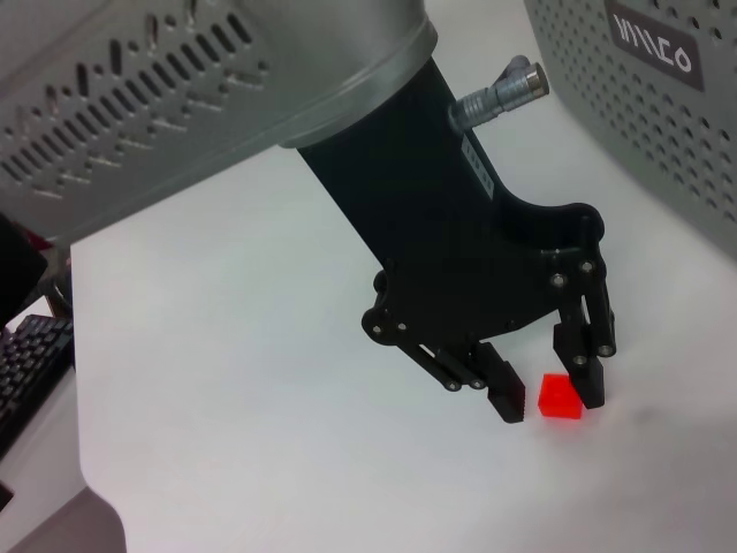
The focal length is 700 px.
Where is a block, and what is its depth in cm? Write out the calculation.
Location: (560, 399)
Opposite edges: (559, 419), (563, 374)
Size in pixels = √((563 − 559)² + (419 − 374)²) = 45 px
Actual size ≈ 1.8 cm
Distance = focal length × actual size ÷ size in pixels = 700 × 1.8 ÷ 45 = 28.0 cm
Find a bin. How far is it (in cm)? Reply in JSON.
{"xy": [644, 92], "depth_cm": 27.8}
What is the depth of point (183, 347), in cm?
41.9
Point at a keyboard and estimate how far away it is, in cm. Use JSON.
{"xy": [29, 358], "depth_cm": 80.0}
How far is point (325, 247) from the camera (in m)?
0.422
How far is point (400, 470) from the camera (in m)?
0.305
